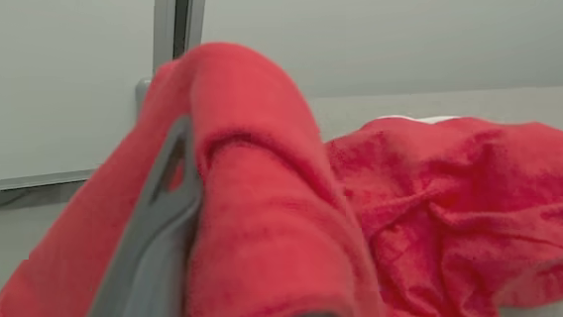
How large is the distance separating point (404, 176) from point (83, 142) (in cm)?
59.3

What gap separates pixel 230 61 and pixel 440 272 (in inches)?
7.30

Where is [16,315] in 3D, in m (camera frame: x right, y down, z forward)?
(-0.084, 0.050, 0.149)

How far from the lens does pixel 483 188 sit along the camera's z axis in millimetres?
238

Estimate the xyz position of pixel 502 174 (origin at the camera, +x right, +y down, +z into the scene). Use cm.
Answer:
(9.7, 0.7, 23.1)

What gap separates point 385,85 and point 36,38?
1.940ft

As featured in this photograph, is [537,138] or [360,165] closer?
[537,138]

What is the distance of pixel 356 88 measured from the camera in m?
0.872

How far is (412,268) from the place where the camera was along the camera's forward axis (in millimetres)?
242

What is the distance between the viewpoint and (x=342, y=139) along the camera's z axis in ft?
1.014

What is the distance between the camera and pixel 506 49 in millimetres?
957

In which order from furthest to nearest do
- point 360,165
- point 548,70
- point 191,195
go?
point 548,70
point 360,165
point 191,195

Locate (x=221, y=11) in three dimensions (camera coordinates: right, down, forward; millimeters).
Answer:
(-87, -214, 686)

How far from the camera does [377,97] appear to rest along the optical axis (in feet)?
1.715

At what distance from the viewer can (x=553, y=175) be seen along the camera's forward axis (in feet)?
0.730

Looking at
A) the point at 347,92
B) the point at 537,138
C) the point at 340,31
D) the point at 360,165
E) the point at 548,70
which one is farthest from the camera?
the point at 548,70

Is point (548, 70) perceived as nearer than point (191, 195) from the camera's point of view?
No

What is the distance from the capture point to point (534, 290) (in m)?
0.260

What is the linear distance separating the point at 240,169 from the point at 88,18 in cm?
62.5

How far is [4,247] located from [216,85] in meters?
0.754

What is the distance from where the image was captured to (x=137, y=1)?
62.6 cm

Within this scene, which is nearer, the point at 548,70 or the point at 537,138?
the point at 537,138

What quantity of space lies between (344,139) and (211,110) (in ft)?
0.763
